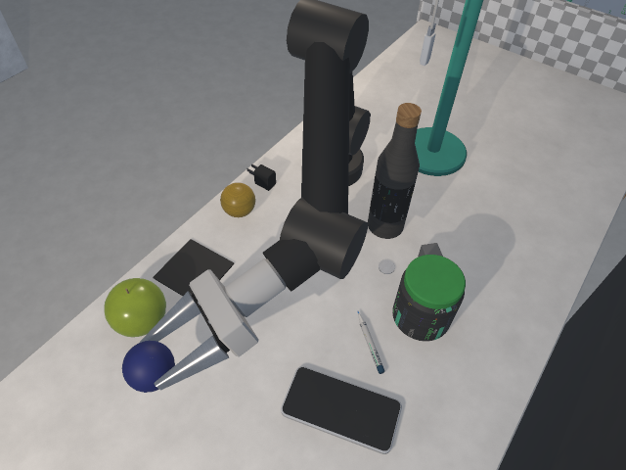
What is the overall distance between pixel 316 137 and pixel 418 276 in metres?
0.22

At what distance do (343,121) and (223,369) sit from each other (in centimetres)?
35.6

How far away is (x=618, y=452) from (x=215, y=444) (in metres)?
0.52

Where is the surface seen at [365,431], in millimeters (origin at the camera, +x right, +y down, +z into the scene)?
(64, 239, 611)

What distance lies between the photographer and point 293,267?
56.6 centimetres

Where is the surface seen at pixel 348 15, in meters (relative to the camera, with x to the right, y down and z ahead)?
(0.043, -0.266, 0.608)

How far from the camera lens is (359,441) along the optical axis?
23.78 inches

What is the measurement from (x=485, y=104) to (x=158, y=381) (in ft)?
2.71

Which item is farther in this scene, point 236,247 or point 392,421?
point 236,247

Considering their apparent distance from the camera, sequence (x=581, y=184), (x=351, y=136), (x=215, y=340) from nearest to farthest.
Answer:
1. (x=215, y=340)
2. (x=351, y=136)
3. (x=581, y=184)

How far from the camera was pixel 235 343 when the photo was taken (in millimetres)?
543

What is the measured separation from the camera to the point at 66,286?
5.892 feet

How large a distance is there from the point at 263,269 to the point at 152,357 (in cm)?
15.3

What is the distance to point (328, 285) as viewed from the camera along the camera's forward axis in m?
0.75

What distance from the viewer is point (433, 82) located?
106.7cm

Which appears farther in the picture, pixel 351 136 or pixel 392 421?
pixel 351 136

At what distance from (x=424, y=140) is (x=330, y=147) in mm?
396

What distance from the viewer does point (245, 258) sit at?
0.78 meters

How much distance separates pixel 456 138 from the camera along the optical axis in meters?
0.94

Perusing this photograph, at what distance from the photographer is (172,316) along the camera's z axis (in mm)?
588

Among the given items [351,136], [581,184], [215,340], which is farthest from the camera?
[581,184]

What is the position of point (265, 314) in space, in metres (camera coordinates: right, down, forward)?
(-0.068, 0.114, 0.717)

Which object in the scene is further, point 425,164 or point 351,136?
point 425,164
